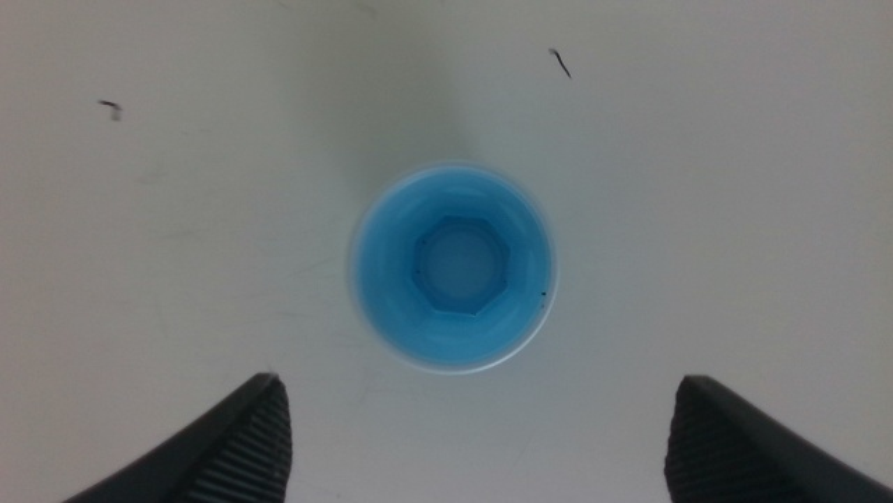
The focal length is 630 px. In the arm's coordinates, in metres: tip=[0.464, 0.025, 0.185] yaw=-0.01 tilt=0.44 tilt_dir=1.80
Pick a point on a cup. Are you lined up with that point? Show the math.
Cup: at (452, 268)
Where the gripper would land: (503, 344)
Offset right in the picture: about -0.024 m
Offset up in the picture: about 0.035 m
Picture right, in the arm's axes = (cos(yaw), sin(yaw)) = (cos(-0.01), sin(-0.01)) = (1.000, -0.010)
Picture up, in the arm's axes = (-sin(yaw), cos(yaw)) = (0.010, 1.000)
Move = offset right * picture right + offset up * picture up = -0.024 * (1.000, -0.010) + 0.035 * (0.010, 1.000) = (-0.024, 0.035) m
New position = tip + move = (0.464, 0.025) + (-0.024, 0.035) = (0.440, 0.060) m
Distance to move = sqrt((-0.024)^2 + 0.035^2) = 0.042 m
Lined up (within 0.02 m)? 0.042 >= 0.02, so no
